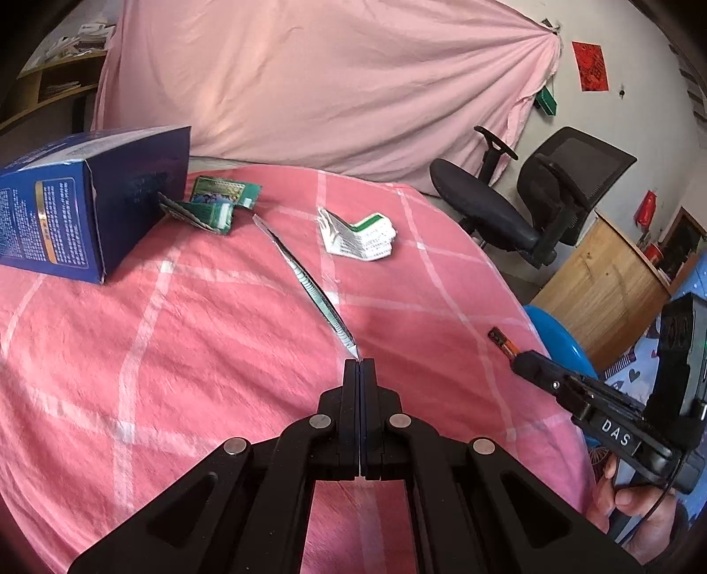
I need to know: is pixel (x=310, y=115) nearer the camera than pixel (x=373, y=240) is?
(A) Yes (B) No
(B)
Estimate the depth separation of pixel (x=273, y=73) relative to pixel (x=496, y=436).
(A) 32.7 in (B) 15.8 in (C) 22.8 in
(C)
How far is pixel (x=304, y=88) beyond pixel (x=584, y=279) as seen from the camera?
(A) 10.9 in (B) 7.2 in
(B)
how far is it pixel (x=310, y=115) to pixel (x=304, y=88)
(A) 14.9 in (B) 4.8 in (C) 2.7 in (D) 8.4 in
(B)
